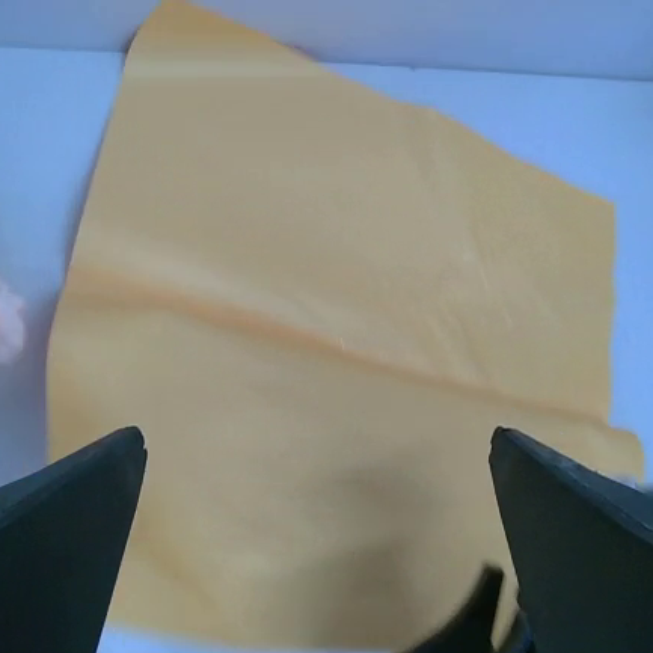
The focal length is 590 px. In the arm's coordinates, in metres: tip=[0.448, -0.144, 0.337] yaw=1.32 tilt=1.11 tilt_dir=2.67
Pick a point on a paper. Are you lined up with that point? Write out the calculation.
Paper: at (326, 287)
Where the gripper would land if it went straight down: (145, 462)
Offset right in the image ≈ 0.146 m
Offset up in the image ≈ 0.156 m
Image right, in the arm's axes = (cos(yaw), sin(yaw)) = (cos(1.32), sin(1.32)) = (0.248, 0.969)
Image up, in the arm's axes = (-sin(yaw), cos(yaw)) = (-0.969, 0.248)
Move = offset right × image right + offset up × image up = 0.146 × (0.248, 0.969) + 0.156 × (-0.969, 0.248) = (-0.115, 0.180) m
Goal = tip + move = (0.448, -0.144) + (-0.115, 0.180) = (0.333, 0.036) m
Length of the move = √((-0.115)² + 0.180²) = 0.214 m
Lined up (within 0.02 m)? 0.214 ≥ 0.02, so no
